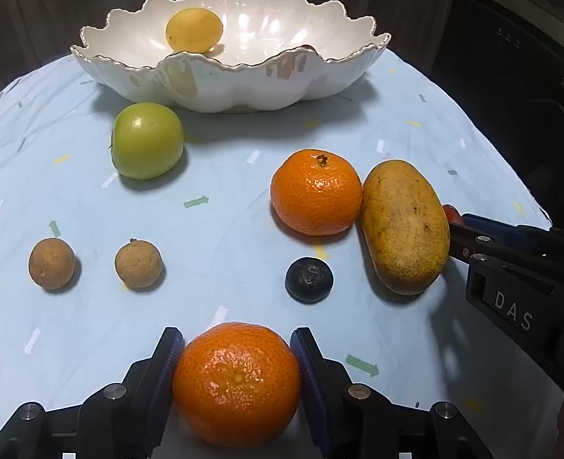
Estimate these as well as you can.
(1) Tell me the distance between pixel (363, 397) and pixel (288, 222). (in m) Digits only.
Solution: 0.095
(2) In this picture, how far from the camera is pixel (452, 407)? (in m) Digits only.
Solution: 0.064
(3) Please tell me the depth of pixel (143, 191) as seen from the camera. (in m) Digits only.
Solution: 0.167
(4) Taking 0.3m as the threshold, is pixel (288, 222) beyond it from the camera? Answer yes or no.
Solution: no
(5) Estimate how far pixel (304, 317) lies from pixel (143, 191) in the physical scene. (in m) Digits only.
Solution: 0.118
